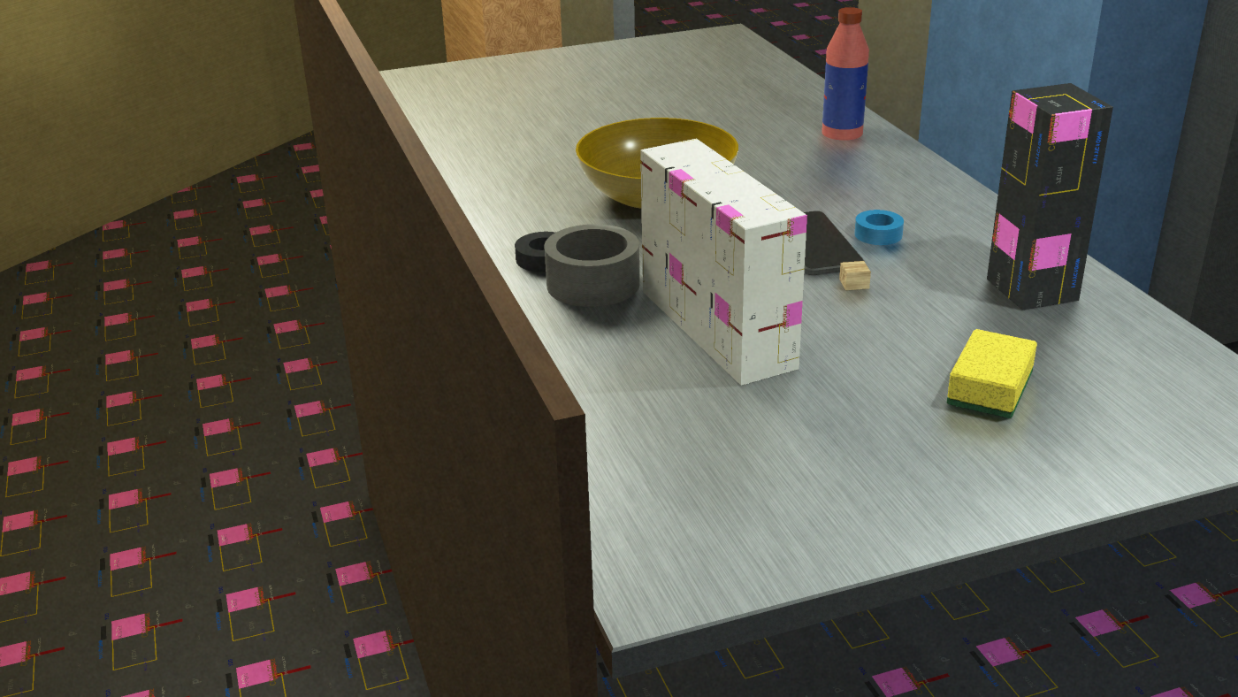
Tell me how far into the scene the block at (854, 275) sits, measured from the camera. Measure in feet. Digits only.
4.5
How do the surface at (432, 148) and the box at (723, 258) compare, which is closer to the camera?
box at (723, 258)
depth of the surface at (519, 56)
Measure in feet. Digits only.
6.9
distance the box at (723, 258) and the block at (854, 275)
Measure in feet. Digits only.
0.8
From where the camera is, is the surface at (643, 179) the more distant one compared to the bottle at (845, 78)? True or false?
False.
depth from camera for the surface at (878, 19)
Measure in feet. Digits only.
10.9
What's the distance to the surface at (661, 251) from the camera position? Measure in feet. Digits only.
4.3
